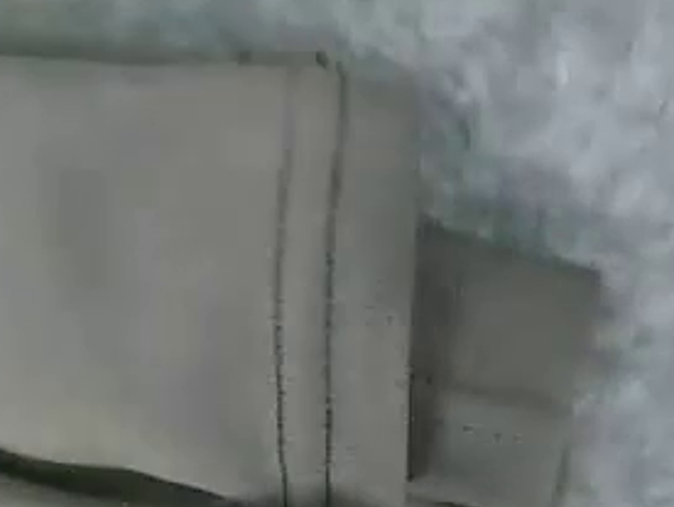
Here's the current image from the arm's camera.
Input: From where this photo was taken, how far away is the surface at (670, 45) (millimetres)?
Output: ~181 mm
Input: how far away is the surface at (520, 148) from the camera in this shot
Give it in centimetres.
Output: ~19 cm
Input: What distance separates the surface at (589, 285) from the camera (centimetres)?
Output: ~19 cm
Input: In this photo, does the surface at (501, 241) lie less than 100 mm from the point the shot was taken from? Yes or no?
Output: no
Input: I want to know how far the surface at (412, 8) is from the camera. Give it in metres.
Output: ~0.18 m
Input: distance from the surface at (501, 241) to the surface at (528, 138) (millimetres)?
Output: ~18 mm
